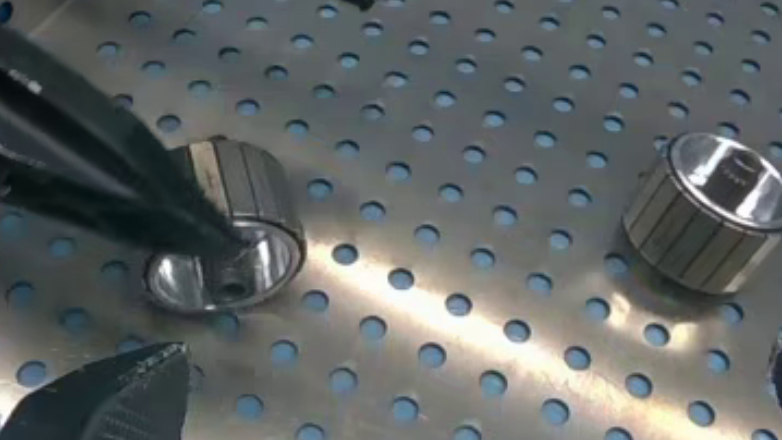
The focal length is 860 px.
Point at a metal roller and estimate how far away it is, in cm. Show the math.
Pixel: (711, 212)
Endpoints: (660, 272), (754, 152)
Span in pixels = sqrt((754 - 660)^2 + (272 - 152)^2) = 152 px
Actual span: about 3.8 cm
Distance from the camera = focal length * actual span / span in pixels = 860 * 3.8 / 152 = 21.5 cm
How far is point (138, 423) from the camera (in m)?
0.09
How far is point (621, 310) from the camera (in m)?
0.22
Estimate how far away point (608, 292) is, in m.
0.22
